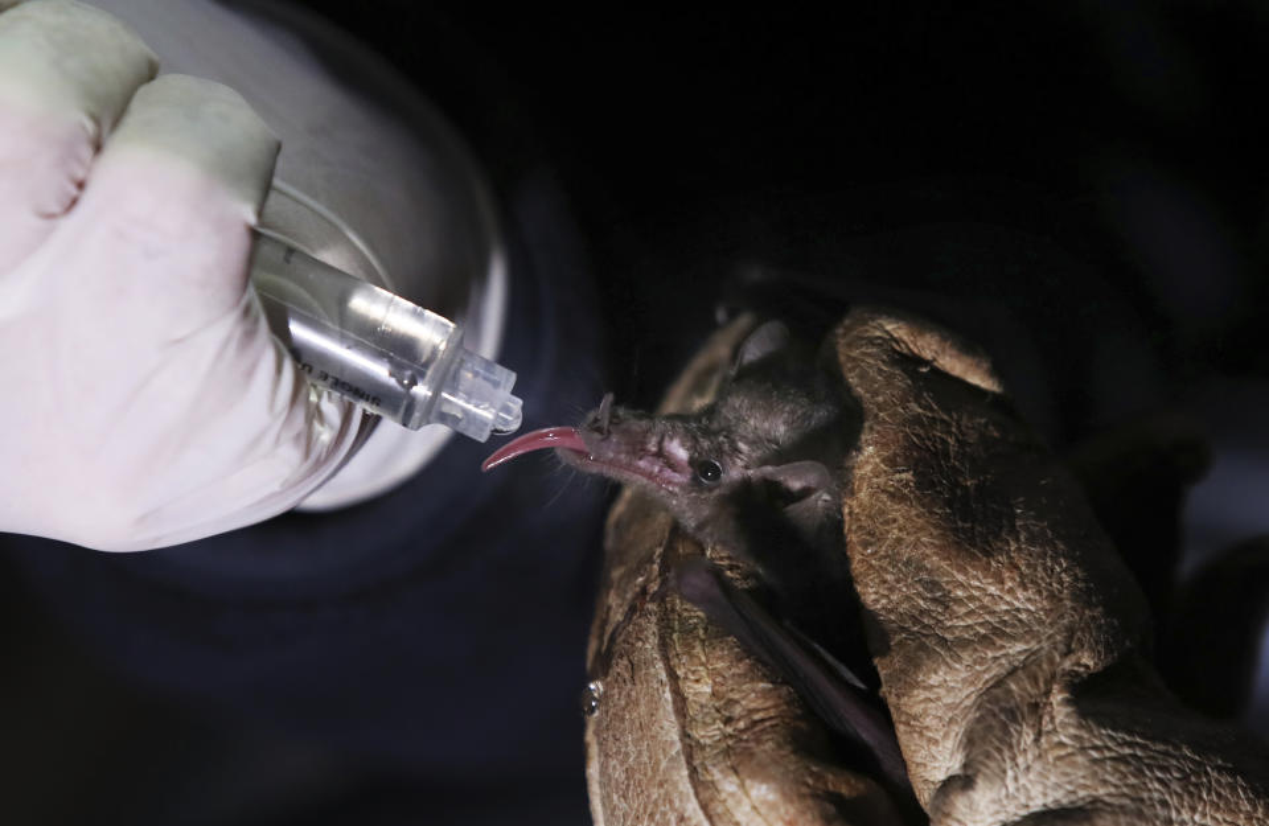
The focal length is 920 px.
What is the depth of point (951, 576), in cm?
12.0
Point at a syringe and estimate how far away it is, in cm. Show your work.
Pixel: (378, 345)
Endpoints: (251, 268), (518, 427)
Size in the image = sqrt((518 - 251)^2 + (427 - 268)^2) = 311 px
Physical size: about 4.2 cm
Distance from the camera = focal length * physical size / size in the image = 920 * 4.2 / 311 = 12.4 cm
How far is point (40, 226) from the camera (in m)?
0.108
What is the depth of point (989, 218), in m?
0.170
